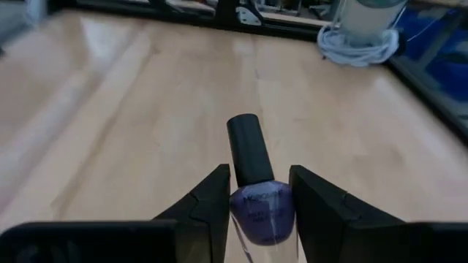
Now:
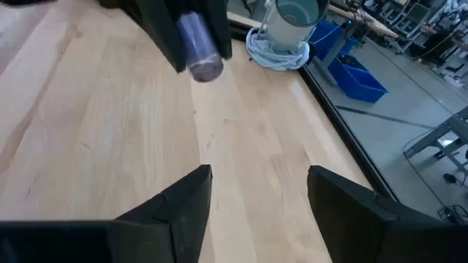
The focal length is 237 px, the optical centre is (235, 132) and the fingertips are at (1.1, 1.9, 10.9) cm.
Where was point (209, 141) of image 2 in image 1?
[278, 139]
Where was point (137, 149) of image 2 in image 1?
[203, 148]
